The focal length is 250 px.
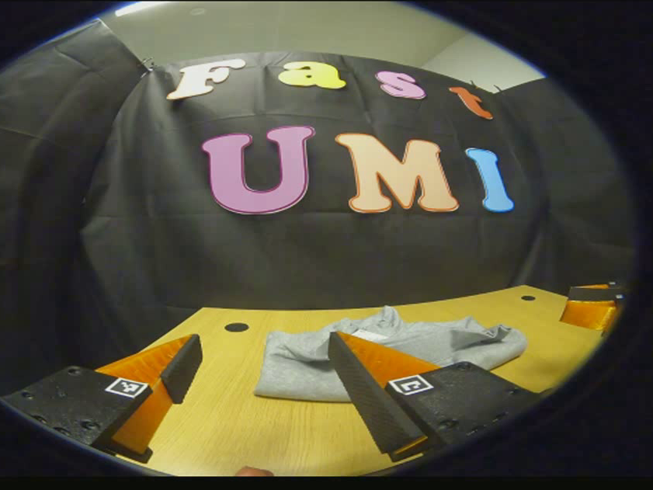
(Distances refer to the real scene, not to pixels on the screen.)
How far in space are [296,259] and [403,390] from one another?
542mm

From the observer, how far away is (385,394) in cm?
7.4

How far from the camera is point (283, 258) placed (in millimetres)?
596

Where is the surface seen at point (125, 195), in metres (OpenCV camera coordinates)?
(-0.519, -0.155, 0.483)

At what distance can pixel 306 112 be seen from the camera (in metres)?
0.60

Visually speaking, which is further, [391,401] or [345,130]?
[345,130]

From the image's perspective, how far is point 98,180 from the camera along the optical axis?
0.44 m

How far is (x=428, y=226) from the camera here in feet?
2.23

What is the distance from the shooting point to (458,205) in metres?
0.70

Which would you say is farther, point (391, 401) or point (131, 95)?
point (131, 95)

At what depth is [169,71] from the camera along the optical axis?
0.50m

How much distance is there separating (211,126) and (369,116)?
458 mm

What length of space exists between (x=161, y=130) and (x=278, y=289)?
23.80 inches

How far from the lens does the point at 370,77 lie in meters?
0.67

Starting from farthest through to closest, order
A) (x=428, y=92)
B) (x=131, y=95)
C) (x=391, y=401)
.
(x=428, y=92), (x=131, y=95), (x=391, y=401)

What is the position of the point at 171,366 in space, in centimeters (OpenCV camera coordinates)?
(-6.4, 6.3, 8.2)

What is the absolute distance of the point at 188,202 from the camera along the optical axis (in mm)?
539

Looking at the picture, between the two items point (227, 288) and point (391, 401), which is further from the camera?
point (227, 288)

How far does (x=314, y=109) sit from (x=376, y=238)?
0.44 m

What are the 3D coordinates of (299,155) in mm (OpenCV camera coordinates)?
(-60, -259, 596)

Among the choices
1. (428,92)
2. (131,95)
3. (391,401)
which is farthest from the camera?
(428,92)

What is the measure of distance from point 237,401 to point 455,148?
0.96 metres

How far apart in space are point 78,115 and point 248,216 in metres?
0.58
